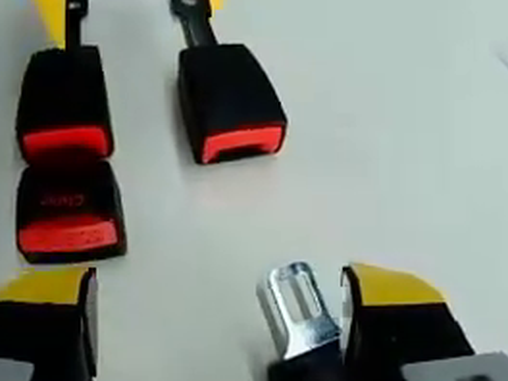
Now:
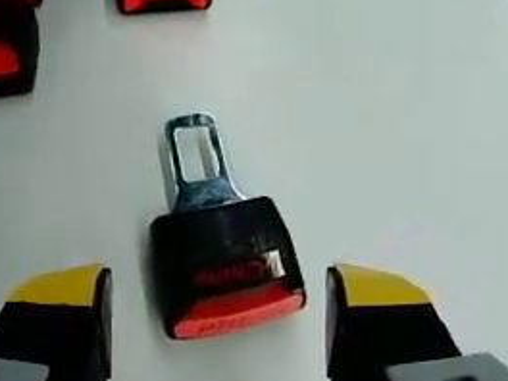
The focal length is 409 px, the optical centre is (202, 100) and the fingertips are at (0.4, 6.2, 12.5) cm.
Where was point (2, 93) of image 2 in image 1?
[96, 258]
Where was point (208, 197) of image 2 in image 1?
[312, 334]
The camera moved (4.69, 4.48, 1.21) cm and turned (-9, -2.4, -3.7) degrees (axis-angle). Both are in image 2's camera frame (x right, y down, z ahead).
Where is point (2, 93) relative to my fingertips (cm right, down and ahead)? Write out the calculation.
In image 1: (96, 258)
Lens distortion: too large to triangulate
Estimated depth ≈ 17.2 cm
Right of the camera ≈ -9.2 cm
Down from the camera ≈ -0.3 cm
Offset = (right, down, depth) - fingertips = (-9.2, -0.3, 17.2) - (0.4, 6.2, 12.5) = (-9.6, -6.5, 4.7) cm
Would closing now pinch that exact spot? no
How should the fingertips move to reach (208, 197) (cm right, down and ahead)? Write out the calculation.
In image 1: (312, 334)
Lens distortion: too large to triangulate
Estimated depth ≈ 15.1 cm
Right of the camera = (x - centre x) · depth / focal length = (208 - 202) · 15.1 / 409 = 0.2 cm
Down from the camera = (y - centre y) · depth / focal length = (197 - 100) · 15.1 / 409 = 3.6 cm
Offset = (right, down, depth) - fingertips = (0.2, 3.6, 15.1) - (0.4, 6.2, 12.5) = (-0.2, -2.6, 2.6) cm
Would closing now pinch that exact spot? no
